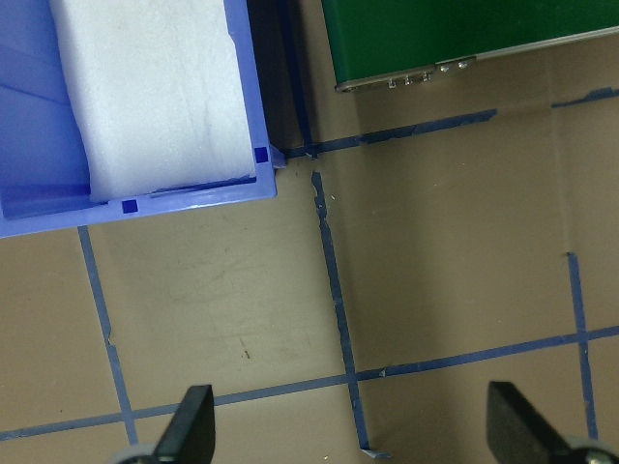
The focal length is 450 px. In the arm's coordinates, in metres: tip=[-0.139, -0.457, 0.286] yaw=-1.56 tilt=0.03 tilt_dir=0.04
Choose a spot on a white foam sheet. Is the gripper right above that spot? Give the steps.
White foam sheet: at (151, 67)
Where the gripper would land: (327, 267)
Offset right in the picture ≈ -0.155 m
Offset up in the picture ≈ 0.190 m
Picture right, in the arm's axes = (cos(yaw), sin(yaw)) = (cos(-1.56), sin(-1.56)) = (0.011, -1.000)
Picture up, in the arm's axes = (-sin(yaw), cos(yaw)) = (1.000, 0.011)
Move = offset right · picture right + offset up · picture up = -0.155 · (0.011, -1.000) + 0.190 · (1.000, 0.011) = (0.188, 0.157) m
Goal = tip + move = (-0.139, -0.457) + (0.188, 0.157) = (0.049, -0.300) m
Length of the move = √(0.188² + 0.157²) = 0.245 m
Lined up (within 0.02 m)? 0.245 ≥ 0.02, so no
